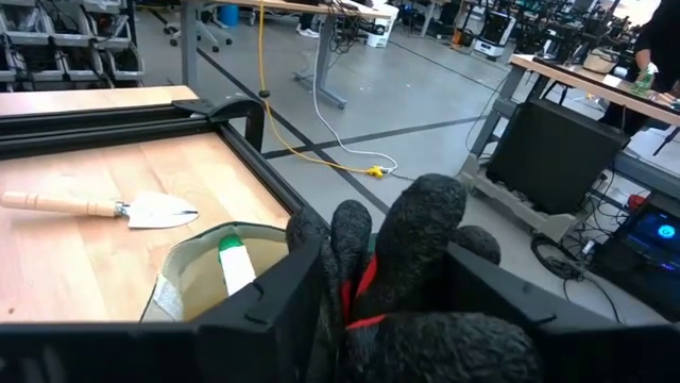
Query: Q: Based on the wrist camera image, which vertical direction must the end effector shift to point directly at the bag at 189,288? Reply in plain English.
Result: As shown by the wrist cam, the gripper reaches the bag at 189,288 in aim by moving down.
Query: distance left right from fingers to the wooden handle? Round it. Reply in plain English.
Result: The sideways correction needed to align the end effector with the wooden handle is 32 cm left.
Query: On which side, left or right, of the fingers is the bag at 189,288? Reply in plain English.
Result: The lateral correction needed for the bag at 189,288 is to the left.
